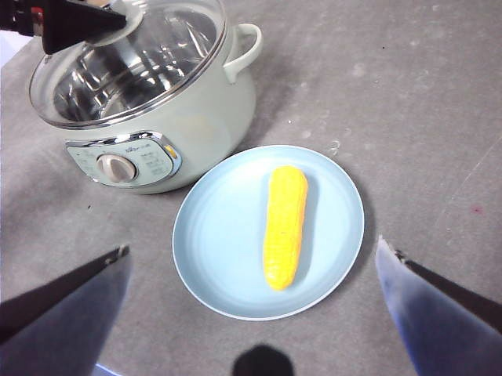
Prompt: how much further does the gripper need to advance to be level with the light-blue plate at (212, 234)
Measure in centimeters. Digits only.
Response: 23

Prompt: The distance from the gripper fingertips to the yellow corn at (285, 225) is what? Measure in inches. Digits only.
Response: 8

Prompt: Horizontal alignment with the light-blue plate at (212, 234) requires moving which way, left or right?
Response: left

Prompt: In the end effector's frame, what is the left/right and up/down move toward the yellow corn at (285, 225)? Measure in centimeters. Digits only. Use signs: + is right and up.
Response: 3, -8

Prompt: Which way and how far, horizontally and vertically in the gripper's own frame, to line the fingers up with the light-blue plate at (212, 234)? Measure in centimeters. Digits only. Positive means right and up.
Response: -5, -12

